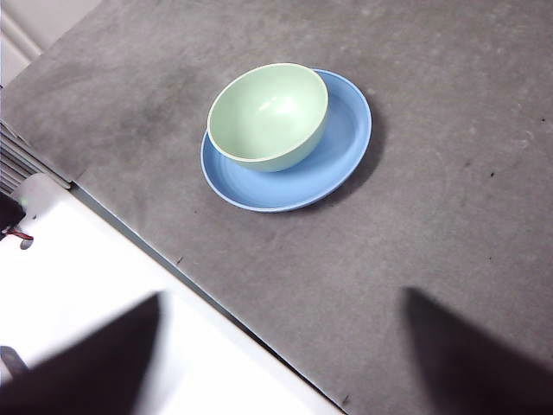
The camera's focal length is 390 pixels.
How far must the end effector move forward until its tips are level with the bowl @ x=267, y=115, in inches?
About 14.6 in along the axis.
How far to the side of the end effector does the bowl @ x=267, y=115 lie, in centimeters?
My estimate is 1.9 cm left.
